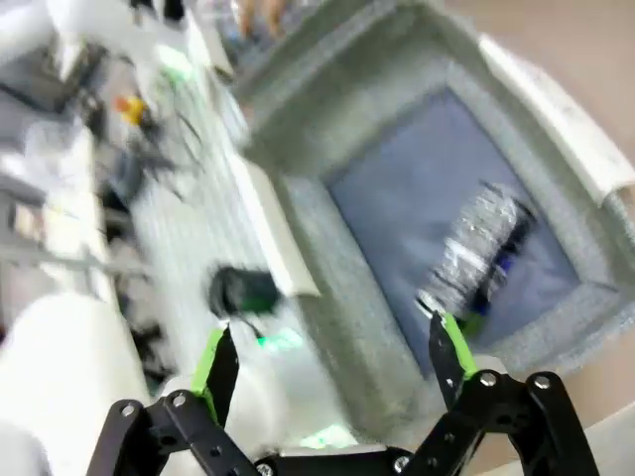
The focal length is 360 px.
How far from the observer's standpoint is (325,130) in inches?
13.82

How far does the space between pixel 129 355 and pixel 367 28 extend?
0.312 meters

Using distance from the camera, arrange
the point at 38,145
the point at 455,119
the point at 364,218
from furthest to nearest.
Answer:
the point at 38,145, the point at 364,218, the point at 455,119

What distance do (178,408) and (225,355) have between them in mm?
39

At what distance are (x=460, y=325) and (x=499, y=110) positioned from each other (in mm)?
186

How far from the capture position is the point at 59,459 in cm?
18.4

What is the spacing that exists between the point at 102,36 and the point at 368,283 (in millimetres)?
775

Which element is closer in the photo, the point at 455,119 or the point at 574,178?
the point at 574,178

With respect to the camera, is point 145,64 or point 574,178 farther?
point 145,64

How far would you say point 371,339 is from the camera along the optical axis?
0.304 m

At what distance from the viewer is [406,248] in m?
0.325

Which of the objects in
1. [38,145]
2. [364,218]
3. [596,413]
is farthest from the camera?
[38,145]

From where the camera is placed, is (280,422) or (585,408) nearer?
(585,408)

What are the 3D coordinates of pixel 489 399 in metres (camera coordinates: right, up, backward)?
(0.052, -0.046, -0.093)

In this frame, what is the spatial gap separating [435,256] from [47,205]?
121.2 centimetres

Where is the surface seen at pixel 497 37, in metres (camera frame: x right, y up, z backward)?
(0.182, 0.209, -0.291)

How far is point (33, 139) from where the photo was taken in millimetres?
1685

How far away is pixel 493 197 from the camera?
248 millimetres

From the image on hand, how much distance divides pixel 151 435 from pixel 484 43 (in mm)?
281

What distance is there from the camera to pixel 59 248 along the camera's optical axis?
91.4 cm

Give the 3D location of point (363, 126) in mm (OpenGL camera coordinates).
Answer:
(46, 116, -342)

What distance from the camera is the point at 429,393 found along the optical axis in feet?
0.899

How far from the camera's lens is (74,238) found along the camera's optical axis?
0.836m
